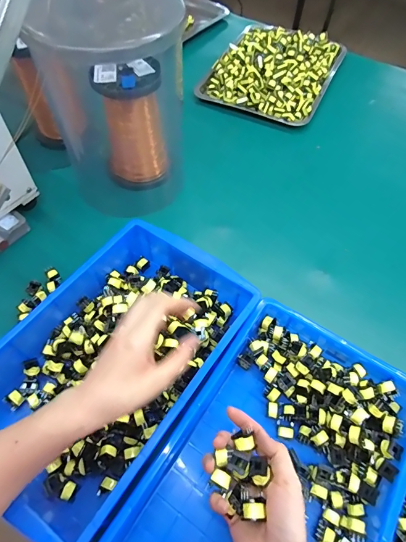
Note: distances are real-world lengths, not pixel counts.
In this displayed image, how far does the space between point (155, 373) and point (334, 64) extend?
90.5 centimetres

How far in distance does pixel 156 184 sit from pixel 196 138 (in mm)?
186

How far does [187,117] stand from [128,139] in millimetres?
249

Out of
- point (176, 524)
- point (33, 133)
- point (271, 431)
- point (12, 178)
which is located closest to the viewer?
point (176, 524)

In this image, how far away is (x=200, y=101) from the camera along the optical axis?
2.757 feet

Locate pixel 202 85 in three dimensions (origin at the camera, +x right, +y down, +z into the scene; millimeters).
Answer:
(-1, -449, 838)

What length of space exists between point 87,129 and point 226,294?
1.384 ft

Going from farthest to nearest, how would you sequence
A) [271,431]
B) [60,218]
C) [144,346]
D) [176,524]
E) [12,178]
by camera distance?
[60,218] → [12,178] → [271,431] → [176,524] → [144,346]

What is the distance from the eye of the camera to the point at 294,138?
2.569ft

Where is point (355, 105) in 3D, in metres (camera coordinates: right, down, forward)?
(0.357, -0.386, 0.810)

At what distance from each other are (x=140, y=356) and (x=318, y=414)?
24.8cm

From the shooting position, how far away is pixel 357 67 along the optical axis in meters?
0.880

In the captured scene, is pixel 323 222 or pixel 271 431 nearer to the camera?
pixel 271 431

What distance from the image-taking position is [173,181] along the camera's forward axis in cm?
68.9

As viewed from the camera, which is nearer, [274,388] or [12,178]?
[274,388]

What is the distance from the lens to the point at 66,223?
0.691m

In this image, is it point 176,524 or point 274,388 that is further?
point 274,388

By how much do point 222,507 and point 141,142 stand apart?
570 millimetres

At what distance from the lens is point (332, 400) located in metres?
0.426

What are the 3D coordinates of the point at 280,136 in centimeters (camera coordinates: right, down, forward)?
(17.6, -30.5, 78.8)

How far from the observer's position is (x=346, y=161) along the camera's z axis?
0.751m

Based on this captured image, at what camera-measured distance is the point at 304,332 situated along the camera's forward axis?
19.72 inches

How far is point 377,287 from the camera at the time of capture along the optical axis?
70.4 cm
